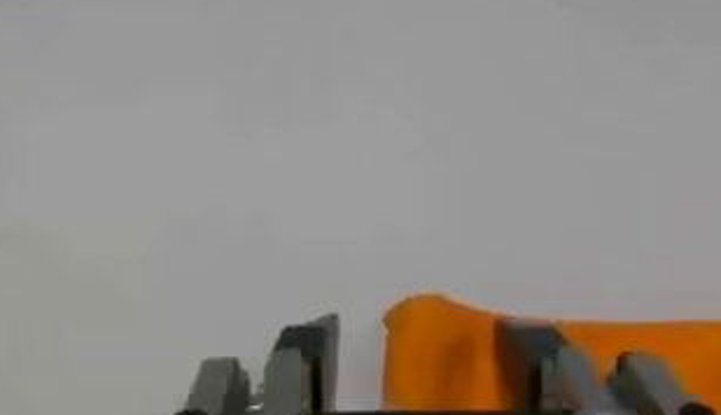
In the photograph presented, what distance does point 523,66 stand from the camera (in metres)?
0.368

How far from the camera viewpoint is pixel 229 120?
1.012 feet

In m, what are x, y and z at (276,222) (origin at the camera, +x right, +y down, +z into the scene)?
(-0.029, 0.005, 0.267)

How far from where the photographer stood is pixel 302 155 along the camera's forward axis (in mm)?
297

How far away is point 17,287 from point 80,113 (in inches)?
3.55

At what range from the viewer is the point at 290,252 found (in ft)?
0.844

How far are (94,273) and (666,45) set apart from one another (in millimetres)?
313

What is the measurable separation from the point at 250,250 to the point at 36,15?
180 millimetres

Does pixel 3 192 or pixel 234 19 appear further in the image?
pixel 234 19

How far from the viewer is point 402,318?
0.783 feet

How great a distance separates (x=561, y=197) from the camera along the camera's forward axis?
0.295 meters

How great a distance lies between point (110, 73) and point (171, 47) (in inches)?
1.27

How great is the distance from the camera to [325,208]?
0.275 meters

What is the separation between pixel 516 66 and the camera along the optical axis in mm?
368

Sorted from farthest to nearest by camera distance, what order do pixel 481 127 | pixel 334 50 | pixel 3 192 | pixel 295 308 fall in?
pixel 334 50 → pixel 481 127 → pixel 3 192 → pixel 295 308

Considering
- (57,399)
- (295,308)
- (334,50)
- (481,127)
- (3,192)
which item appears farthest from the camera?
(334,50)

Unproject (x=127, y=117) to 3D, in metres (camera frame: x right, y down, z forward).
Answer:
(-0.092, -0.036, 0.302)

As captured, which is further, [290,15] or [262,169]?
[290,15]

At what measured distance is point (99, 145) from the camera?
0.941 ft

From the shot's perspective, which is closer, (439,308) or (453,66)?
(439,308)

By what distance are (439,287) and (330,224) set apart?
45mm

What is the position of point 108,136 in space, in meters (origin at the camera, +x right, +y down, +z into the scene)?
(-0.095, -0.027, 0.292)

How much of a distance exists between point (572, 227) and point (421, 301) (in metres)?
0.075
